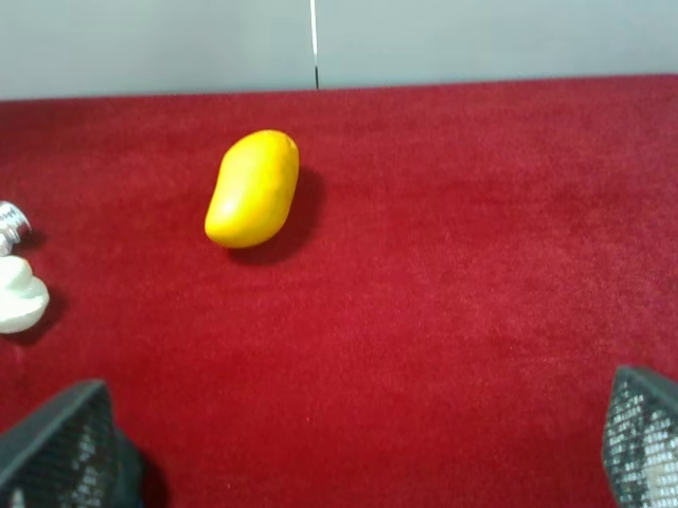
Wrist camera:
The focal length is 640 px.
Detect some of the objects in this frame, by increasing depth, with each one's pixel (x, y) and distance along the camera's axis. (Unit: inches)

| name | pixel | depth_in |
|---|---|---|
| dark green object | [70, 452] | 3.7 |
| dark green object | [640, 443] | 4.0 |
| yellow mango | [251, 200] | 19.0 |

